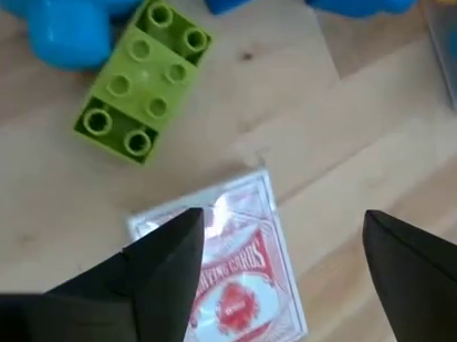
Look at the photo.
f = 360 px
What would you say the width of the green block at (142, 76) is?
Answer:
3.1 cm
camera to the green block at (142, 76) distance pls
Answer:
14.1 cm
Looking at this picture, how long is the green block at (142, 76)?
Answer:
6.1 cm
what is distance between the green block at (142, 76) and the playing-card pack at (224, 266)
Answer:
9.7 cm
